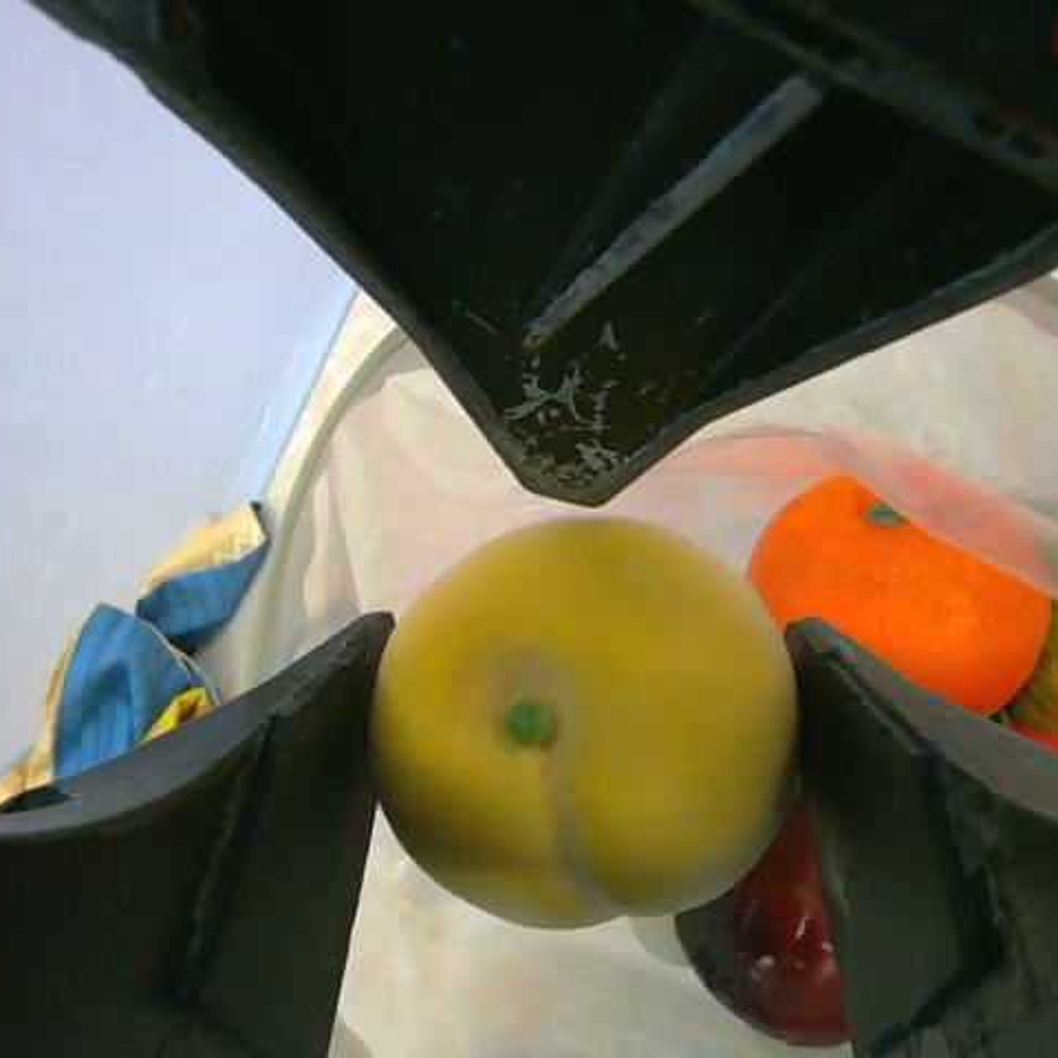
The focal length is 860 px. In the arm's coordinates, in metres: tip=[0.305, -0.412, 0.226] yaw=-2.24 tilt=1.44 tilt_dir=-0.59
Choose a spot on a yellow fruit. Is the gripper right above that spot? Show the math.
Yellow fruit: at (583, 737)
Going straight down, the gripper lands at: (592, 641)
Offset right in the image ≈ 0.015 m
Offset up in the image ≈ -0.027 m
Image right, in the arm's axes = (cos(yaw), sin(yaw)) = (cos(-2.24), sin(-2.24)) = (-0.620, -0.784)
Image up, in the arm's axes = (-sin(yaw), cos(yaw)) = (0.784, -0.620)
Move = offset right * image right + offset up * image up = 0.015 * (-0.620, -0.784) + (-0.027) * (0.784, -0.620) = (-0.030, 0.005) m
Goal = tip + move = (0.305, -0.412) + (-0.030, 0.005) = (0.275, -0.407) m
Length of the move = sqrt((-0.030)^2 + 0.005^2) = 0.030 m
Lined up (within 0.02 m)? 0.030 >= 0.02, so no
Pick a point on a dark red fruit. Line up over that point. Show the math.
Dark red fruit: at (754, 942)
Going straight down, the gripper lands at: (592, 641)
Offset right in the image ≈ -0.004 m
Offset up in the image ≈ -0.042 m
Image right, in the arm's axes = (cos(yaw), sin(yaw)) = (cos(-2.24), sin(-2.24)) = (-0.620, -0.784)
Image up, in the arm's axes = (-sin(yaw), cos(yaw)) = (0.784, -0.620)
Move = offset right * image right + offset up * image up = -0.004 * (-0.620, -0.784) + (-0.042) * (0.784, -0.620) = (-0.030, 0.029) m
Goal = tip + move = (0.305, -0.412) + (-0.030, 0.029) = (0.275, -0.383) m
Length of the move = sqrt((-0.030)^2 + 0.029^2) = 0.042 m
Already lined up (within 0.02 m)? 0.042 >= 0.02, so no
